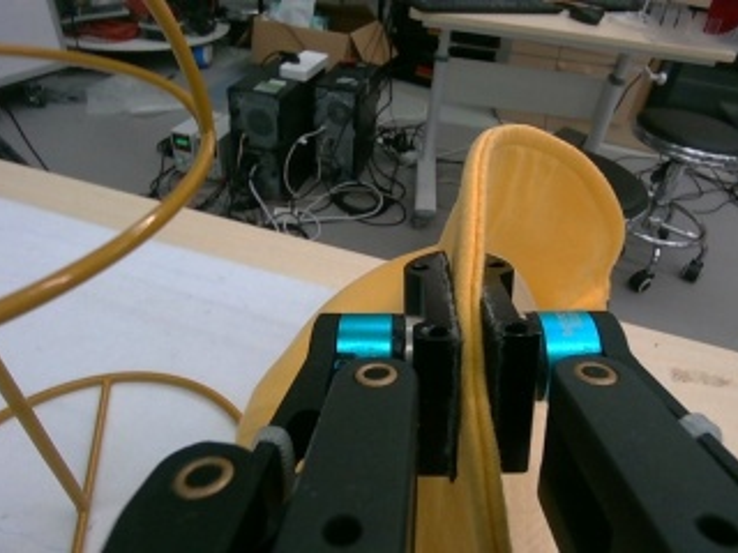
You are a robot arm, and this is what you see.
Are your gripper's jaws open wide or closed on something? Closed on something
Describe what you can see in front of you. My black gripper with bright blue fittings is holding a yellow-orange fabric item over a light wooden table with a white surface on it. A golden-brown wire or rod frame with curved loops stands on the left. Behind the table are black box-shaped devices, tangled cables, a cardboard box, another desk and a round stool on wheels.
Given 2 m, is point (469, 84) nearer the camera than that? yes
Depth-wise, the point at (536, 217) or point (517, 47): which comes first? the point at (536, 217)
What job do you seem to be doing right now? I seem to be picking up or moving a yellow fabric item, perhaps to put it on or take it off the nearby rack.
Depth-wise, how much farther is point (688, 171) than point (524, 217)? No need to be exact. 2.0 m
